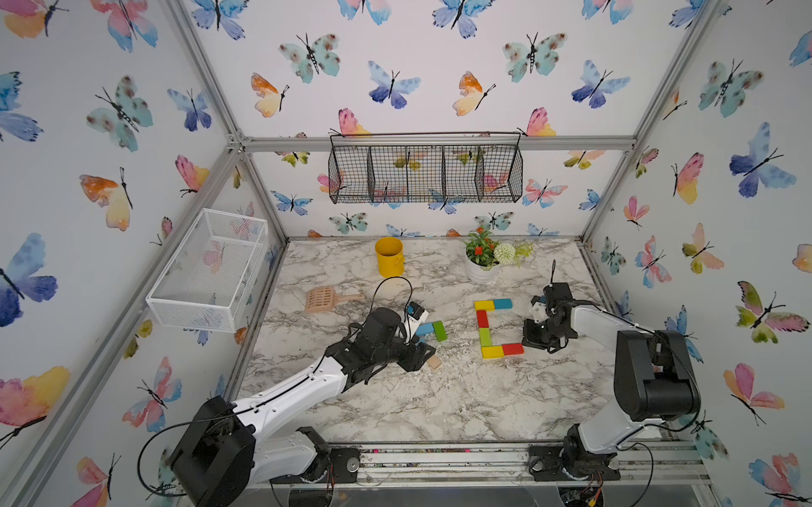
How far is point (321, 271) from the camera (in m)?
1.138
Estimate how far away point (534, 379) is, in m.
0.891
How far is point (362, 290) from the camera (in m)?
1.083
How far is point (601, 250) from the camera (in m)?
1.183
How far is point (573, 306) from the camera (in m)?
0.690
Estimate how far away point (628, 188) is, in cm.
105.4
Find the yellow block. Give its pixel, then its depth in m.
(488, 352), 0.931 m
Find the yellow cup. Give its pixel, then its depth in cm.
(390, 252), 104.3 cm
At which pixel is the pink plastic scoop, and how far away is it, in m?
(319, 299), 1.037 m
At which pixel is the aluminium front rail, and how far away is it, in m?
(659, 463), 0.768 m
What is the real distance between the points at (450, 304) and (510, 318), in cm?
19.5
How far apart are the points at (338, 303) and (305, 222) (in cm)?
37.3
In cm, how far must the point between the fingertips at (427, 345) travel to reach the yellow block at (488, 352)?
22.4
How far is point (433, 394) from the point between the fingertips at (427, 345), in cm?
15.6
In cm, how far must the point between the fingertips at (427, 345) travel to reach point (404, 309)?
16.1
